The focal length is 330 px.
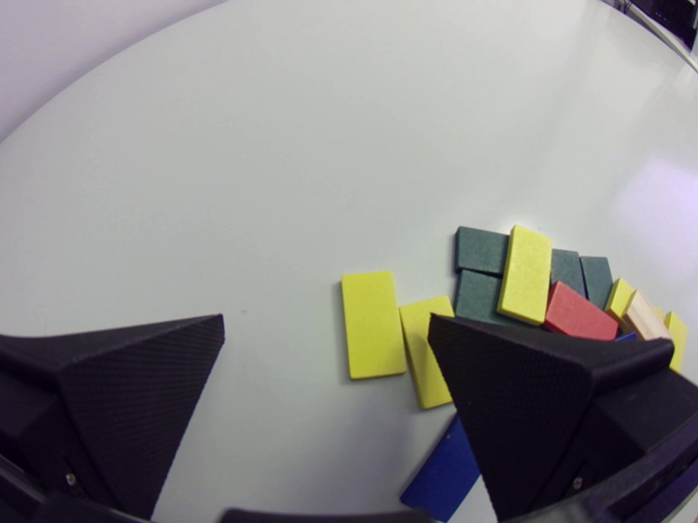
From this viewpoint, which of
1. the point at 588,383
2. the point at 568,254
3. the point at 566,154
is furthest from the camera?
the point at 566,154

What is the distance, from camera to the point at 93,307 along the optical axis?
0.433ft

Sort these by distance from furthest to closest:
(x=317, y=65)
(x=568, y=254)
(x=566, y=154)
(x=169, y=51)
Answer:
(x=169, y=51) → (x=317, y=65) → (x=566, y=154) → (x=568, y=254)

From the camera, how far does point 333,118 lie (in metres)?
0.181

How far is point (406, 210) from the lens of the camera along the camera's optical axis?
0.153 m

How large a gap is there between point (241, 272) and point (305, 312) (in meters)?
0.034

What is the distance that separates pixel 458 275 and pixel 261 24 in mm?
286

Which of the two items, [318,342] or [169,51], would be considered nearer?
[318,342]

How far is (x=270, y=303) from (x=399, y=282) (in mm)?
55

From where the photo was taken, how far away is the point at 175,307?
0.133 meters

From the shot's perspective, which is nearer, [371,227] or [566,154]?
[371,227]

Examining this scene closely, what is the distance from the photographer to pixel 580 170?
0.545 feet

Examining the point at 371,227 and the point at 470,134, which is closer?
the point at 371,227

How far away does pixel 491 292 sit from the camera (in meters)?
0.130

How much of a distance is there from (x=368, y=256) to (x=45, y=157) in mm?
288

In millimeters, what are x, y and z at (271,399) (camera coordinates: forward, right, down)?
(118, -29, 54)

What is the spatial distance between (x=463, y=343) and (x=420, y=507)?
0.066 m

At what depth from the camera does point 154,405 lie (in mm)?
62

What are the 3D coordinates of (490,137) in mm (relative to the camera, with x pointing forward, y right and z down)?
(175, 86, -72)

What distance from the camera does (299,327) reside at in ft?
0.428

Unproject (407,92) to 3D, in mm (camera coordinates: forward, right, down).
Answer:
(192, 40, -109)

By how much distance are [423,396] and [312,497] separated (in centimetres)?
5.8

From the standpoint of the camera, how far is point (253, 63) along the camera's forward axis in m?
0.213
